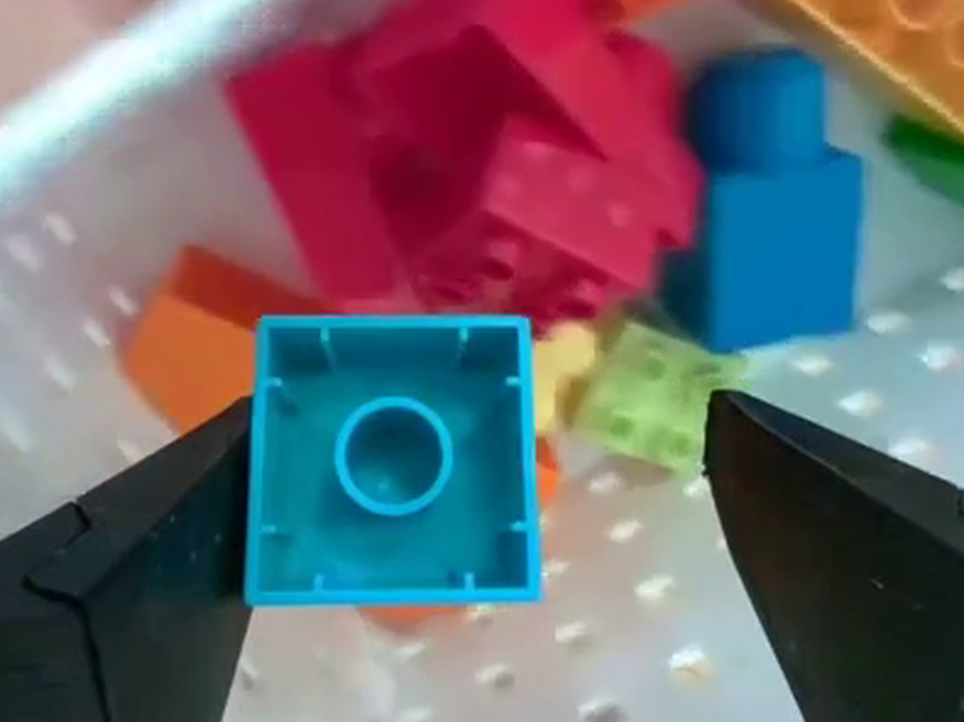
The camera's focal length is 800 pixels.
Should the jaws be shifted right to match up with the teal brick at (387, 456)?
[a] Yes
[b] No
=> [b] No
